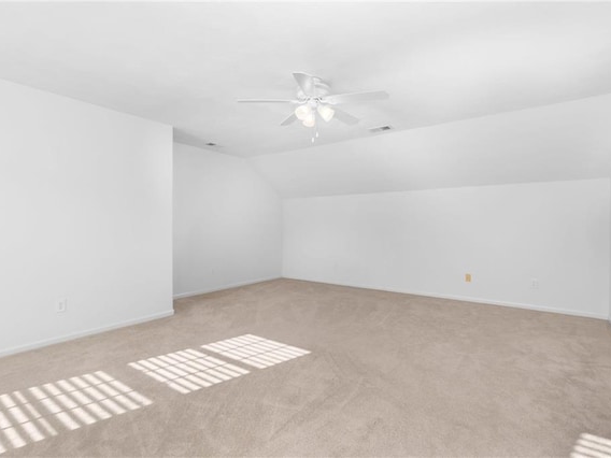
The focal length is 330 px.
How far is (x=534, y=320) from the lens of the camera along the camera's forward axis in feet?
13.4

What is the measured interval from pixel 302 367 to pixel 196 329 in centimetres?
161

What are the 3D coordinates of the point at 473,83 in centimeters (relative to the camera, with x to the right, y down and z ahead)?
(152, -131, 295)

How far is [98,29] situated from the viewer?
2178 millimetres

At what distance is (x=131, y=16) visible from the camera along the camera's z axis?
6.67ft

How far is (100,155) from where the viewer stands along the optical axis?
3.67 m

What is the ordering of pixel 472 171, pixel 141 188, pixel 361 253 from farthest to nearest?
pixel 361 253, pixel 472 171, pixel 141 188

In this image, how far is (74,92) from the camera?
327 cm

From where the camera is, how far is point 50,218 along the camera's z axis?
3306 mm

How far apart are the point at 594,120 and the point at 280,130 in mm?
3569

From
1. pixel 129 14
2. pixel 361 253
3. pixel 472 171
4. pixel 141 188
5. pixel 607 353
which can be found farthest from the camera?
pixel 361 253

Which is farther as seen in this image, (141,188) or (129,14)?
(141,188)

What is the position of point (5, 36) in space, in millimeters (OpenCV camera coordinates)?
(-2089, -1347, 2294)

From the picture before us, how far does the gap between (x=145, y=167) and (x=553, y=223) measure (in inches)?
214

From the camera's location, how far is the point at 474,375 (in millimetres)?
2632

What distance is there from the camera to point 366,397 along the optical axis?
7.60ft

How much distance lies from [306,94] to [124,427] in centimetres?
259

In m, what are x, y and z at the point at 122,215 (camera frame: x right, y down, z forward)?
(-2.15, -0.16, 3.86)

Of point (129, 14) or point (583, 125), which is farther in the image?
point (583, 125)

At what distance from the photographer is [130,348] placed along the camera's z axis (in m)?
3.22

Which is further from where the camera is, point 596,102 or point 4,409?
point 596,102

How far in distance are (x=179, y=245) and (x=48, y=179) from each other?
2.22m

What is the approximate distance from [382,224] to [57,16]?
200 inches
